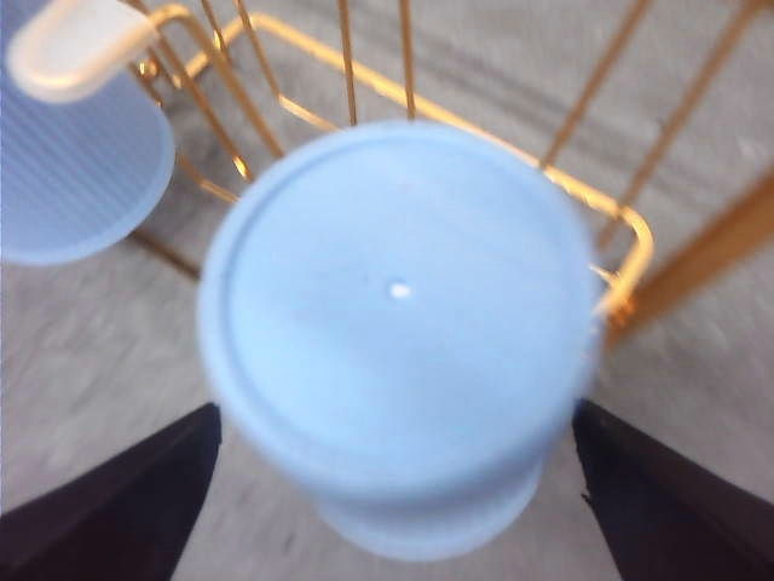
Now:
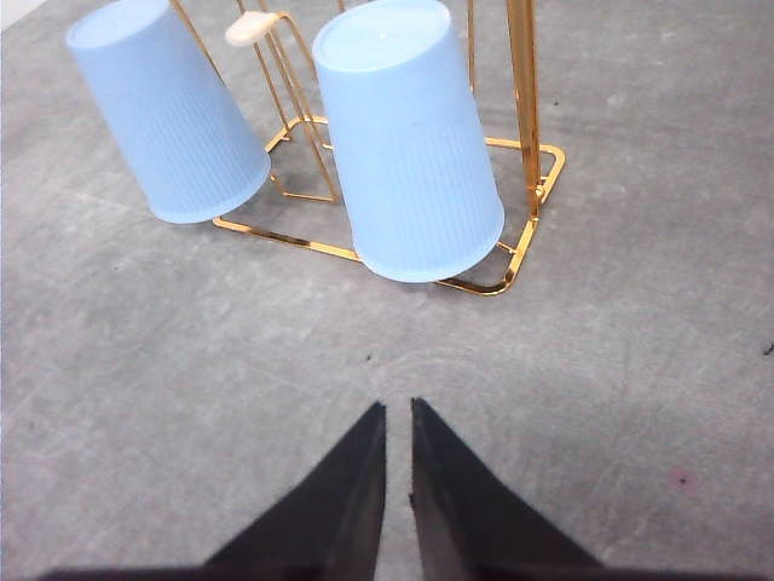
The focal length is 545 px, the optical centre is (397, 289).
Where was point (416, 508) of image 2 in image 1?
on the gripper
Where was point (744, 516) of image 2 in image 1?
out of view
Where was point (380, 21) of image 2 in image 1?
[396, 246]
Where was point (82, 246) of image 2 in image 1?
out of view
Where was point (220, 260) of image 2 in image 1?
[85, 286]
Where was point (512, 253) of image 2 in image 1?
hidden
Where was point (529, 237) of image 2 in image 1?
hidden
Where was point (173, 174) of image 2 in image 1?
out of view
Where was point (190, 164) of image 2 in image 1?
out of view
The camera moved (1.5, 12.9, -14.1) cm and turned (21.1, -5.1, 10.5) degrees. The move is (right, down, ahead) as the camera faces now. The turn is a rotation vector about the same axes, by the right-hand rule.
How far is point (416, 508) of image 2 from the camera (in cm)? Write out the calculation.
In image 1: it moves with the camera, so can't triangulate
Estimated depth: about 11.1 cm
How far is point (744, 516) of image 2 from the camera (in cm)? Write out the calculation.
In image 1: out of view, so can't triangulate
Estimated depth: about 21.3 cm
